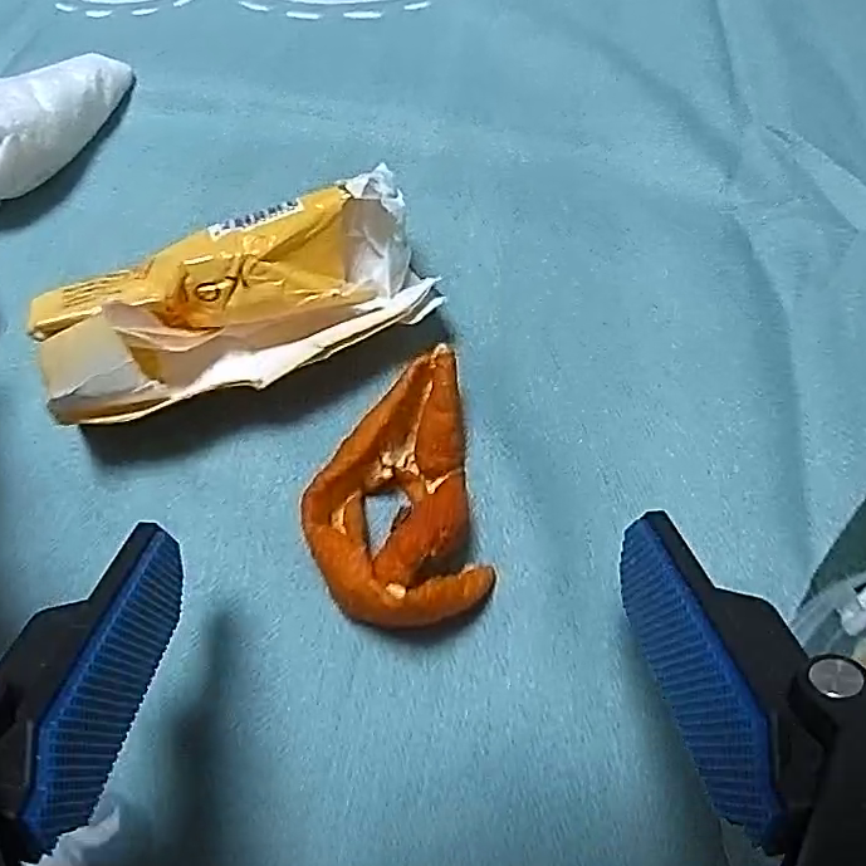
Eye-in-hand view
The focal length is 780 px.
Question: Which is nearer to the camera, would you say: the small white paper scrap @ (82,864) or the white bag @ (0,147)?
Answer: The small white paper scrap, by the look of it.

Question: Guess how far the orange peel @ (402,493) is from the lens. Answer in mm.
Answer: About 150 millimetres from the camera.

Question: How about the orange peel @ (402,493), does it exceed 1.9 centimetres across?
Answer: yes

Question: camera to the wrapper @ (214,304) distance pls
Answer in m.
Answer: That's 0.156 metres.

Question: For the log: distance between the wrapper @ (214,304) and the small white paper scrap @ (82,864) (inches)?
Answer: Roughly 4.5 inches.

